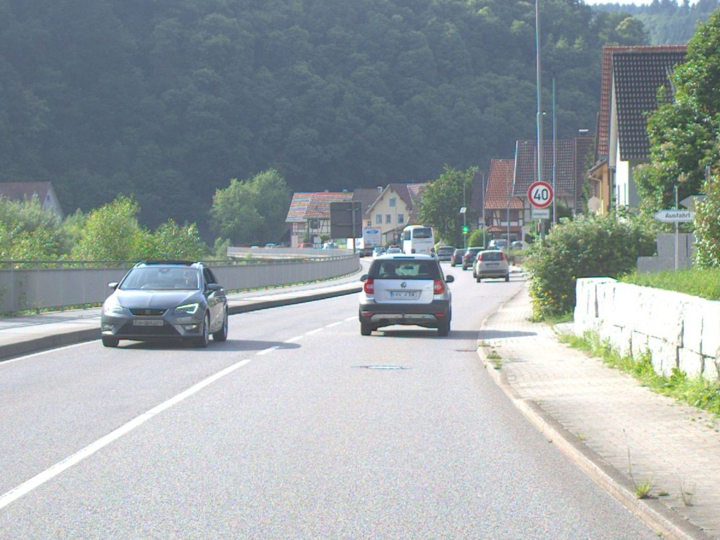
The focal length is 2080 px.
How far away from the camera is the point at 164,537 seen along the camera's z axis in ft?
37.6

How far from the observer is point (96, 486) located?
13.8m

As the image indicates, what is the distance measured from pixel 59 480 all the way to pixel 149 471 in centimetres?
78

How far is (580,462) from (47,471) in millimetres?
4142

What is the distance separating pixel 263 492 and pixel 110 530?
2236 millimetres

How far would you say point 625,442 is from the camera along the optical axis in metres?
16.4

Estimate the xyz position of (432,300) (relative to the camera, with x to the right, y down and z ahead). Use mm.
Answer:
(1390, 590, 40064)

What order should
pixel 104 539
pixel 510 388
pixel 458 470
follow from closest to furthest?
pixel 104 539 < pixel 458 470 < pixel 510 388

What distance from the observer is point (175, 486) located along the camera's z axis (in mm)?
13969

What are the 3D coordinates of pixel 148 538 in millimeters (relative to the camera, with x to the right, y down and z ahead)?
(-1164, 1469, 11415)

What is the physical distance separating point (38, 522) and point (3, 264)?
102ft

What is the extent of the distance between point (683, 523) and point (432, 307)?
28.5 meters

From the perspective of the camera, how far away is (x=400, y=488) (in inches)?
553

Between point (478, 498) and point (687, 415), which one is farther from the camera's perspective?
point (687, 415)

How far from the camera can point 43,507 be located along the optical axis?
12711mm

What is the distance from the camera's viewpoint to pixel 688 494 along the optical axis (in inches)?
509

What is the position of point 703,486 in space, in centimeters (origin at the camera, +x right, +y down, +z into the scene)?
(218, 137, 1321)

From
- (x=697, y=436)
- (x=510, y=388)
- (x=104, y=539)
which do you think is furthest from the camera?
(x=510, y=388)

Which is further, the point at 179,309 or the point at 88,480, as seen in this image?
the point at 179,309

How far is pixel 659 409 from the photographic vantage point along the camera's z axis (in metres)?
19.8

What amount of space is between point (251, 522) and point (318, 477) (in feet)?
8.43

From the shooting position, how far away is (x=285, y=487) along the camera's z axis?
46.0ft

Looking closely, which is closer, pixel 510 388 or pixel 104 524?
pixel 104 524
